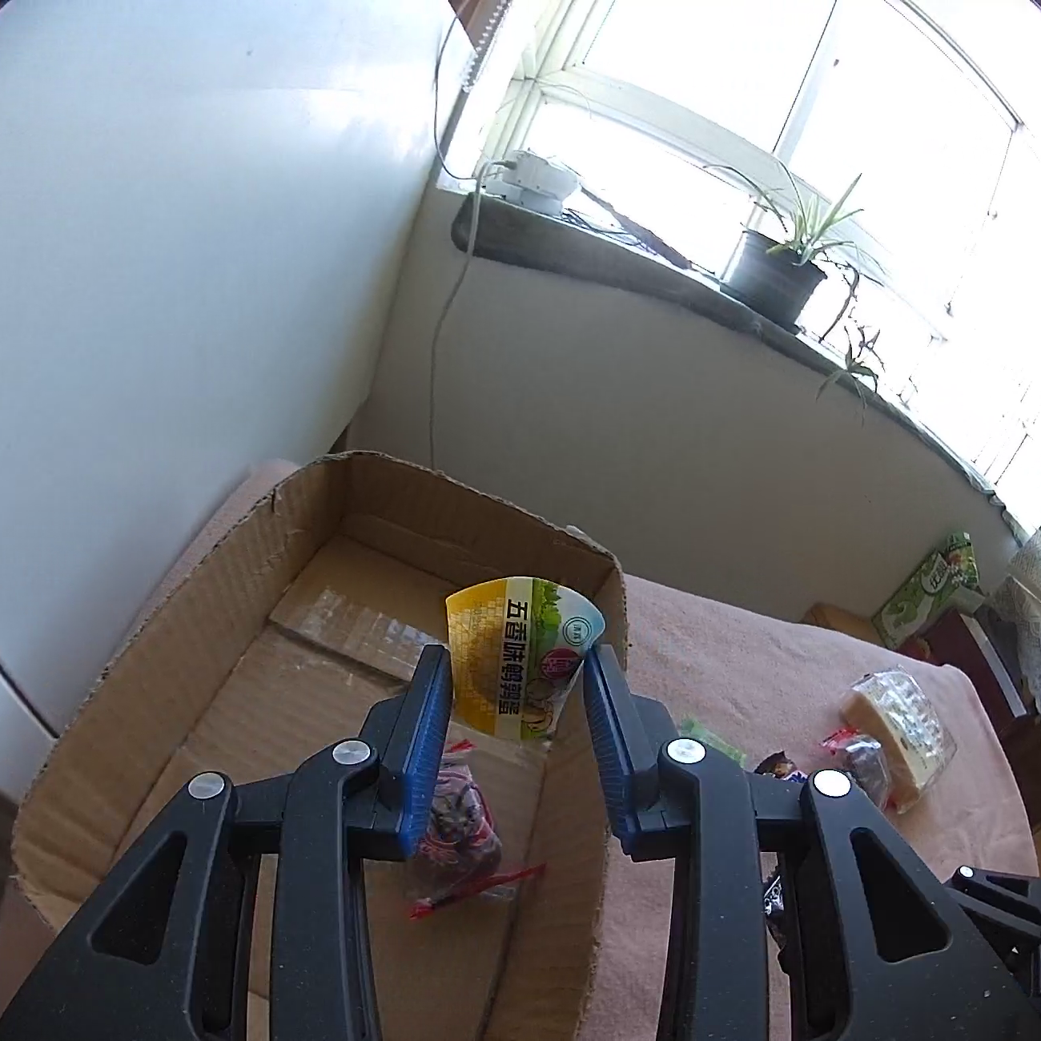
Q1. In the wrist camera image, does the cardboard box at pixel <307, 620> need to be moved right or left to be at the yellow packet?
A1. Right.

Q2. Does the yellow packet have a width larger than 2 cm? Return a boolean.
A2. True

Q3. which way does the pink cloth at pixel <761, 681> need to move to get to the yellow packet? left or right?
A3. Left.

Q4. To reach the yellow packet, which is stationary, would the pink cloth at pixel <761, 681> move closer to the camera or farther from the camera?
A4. Closer.

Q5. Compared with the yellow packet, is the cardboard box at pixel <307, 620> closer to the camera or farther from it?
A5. Farther.

